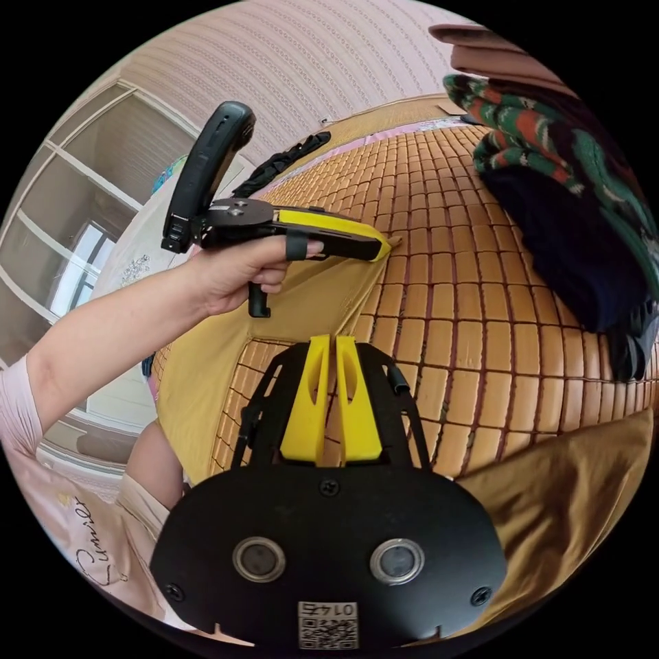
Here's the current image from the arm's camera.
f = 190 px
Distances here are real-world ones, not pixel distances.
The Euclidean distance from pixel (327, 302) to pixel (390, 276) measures 3.0 inches.
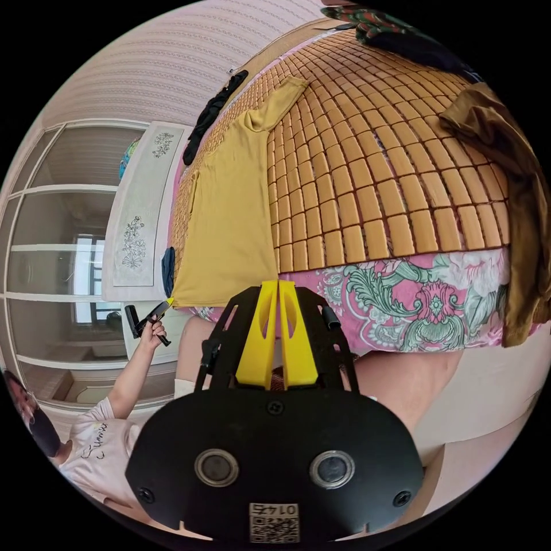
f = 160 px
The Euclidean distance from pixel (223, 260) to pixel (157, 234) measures 42.5 inches.
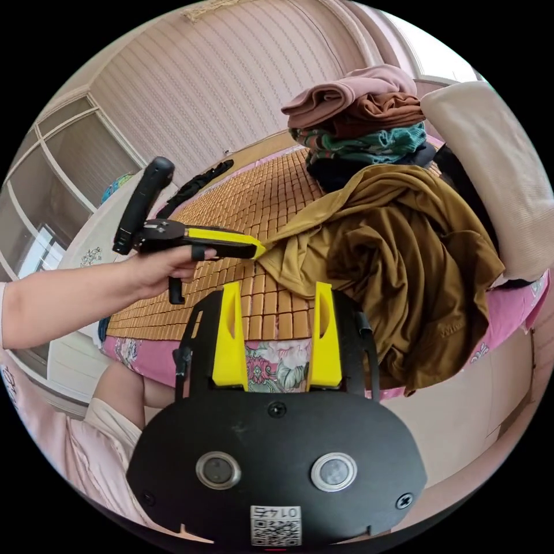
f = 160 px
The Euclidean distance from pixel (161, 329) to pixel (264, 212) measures 15.7 inches.
